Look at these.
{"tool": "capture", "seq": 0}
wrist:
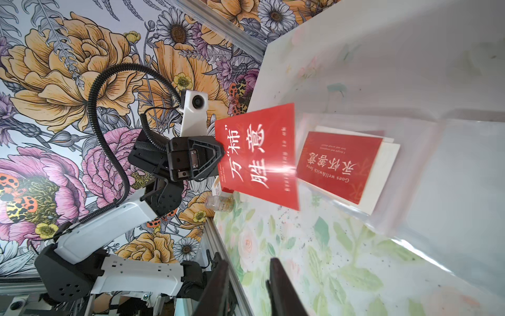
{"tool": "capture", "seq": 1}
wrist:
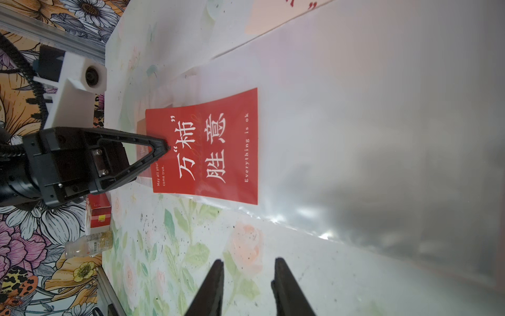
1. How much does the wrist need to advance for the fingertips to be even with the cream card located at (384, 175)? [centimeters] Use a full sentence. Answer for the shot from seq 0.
Projected onto the approach axis, the distance from the fingertips to the cream card located at (384, 175) comes to 14.7 cm.
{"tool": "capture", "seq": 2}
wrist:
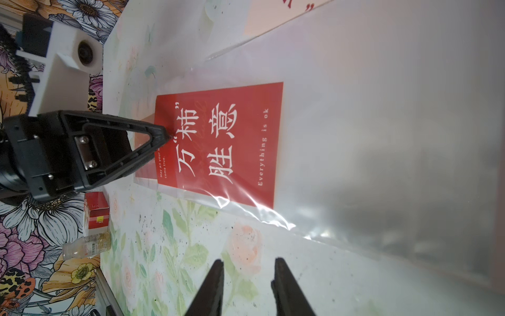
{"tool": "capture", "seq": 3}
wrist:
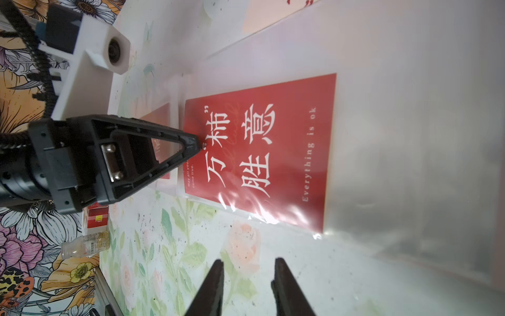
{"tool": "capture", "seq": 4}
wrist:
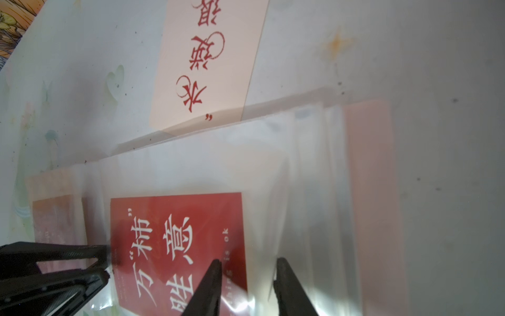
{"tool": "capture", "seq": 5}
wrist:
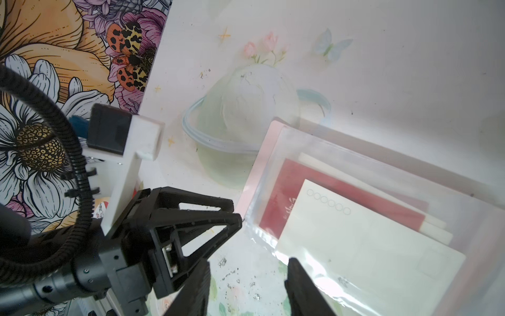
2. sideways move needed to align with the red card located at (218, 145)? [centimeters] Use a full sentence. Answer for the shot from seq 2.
The TCP must translate sideways to align with the red card located at (218, 145), by 3.0 cm to the left.
